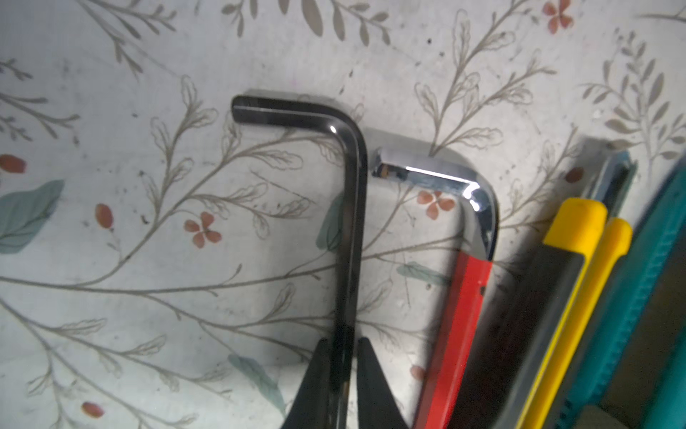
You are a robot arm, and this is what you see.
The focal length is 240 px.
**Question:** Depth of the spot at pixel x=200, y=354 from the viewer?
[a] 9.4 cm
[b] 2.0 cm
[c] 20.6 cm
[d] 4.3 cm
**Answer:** a

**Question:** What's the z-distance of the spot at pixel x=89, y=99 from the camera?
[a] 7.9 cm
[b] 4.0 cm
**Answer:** a

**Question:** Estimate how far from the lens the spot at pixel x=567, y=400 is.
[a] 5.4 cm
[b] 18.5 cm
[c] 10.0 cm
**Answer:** c

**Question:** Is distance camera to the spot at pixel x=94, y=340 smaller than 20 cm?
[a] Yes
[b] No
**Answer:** a

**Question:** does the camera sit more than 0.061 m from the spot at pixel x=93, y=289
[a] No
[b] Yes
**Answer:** b

